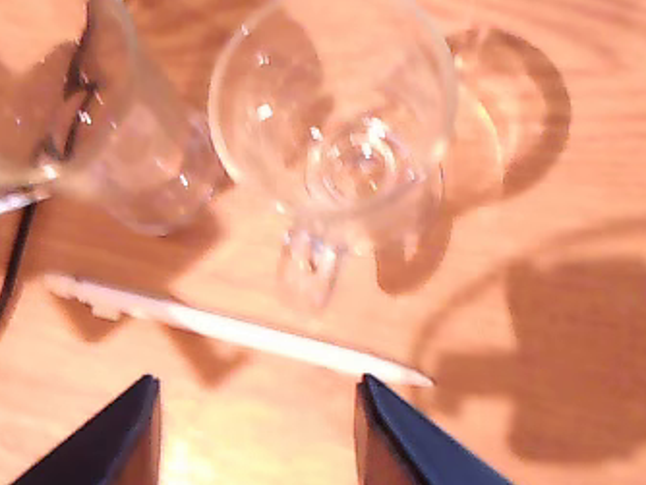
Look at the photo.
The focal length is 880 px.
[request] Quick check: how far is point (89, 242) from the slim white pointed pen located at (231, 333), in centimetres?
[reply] 6.9 centimeters
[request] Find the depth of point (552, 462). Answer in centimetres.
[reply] 30.9 centimeters
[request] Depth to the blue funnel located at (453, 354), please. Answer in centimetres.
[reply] no blue funnel visible
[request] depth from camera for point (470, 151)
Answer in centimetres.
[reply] 32.8 centimeters
